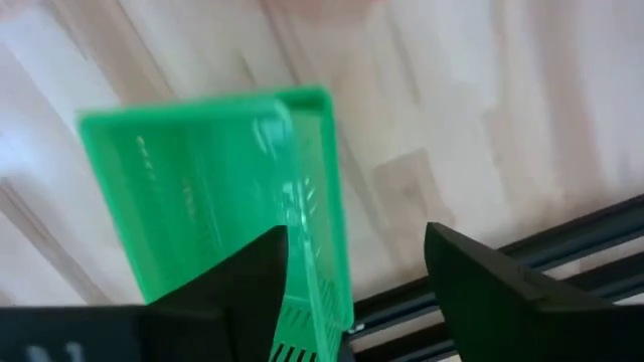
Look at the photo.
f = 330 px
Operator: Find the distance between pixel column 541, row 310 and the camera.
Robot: 5.6 cm
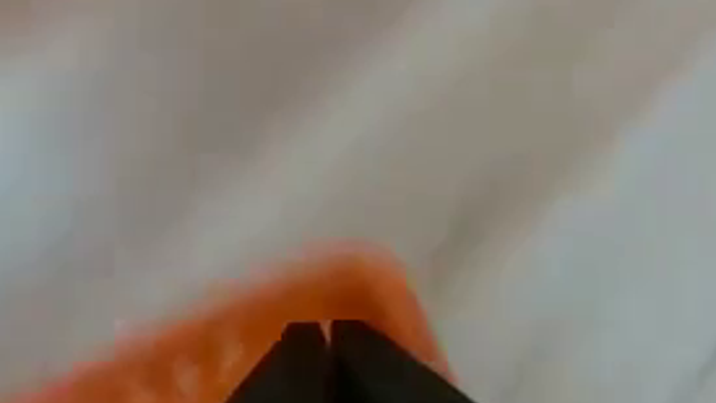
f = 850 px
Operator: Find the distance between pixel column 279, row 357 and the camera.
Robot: 9.2 cm
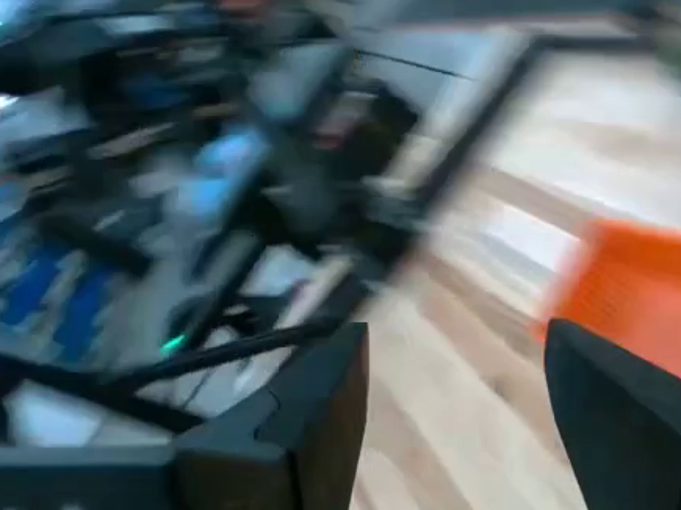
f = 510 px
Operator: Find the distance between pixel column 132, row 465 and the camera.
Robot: 3.6 cm
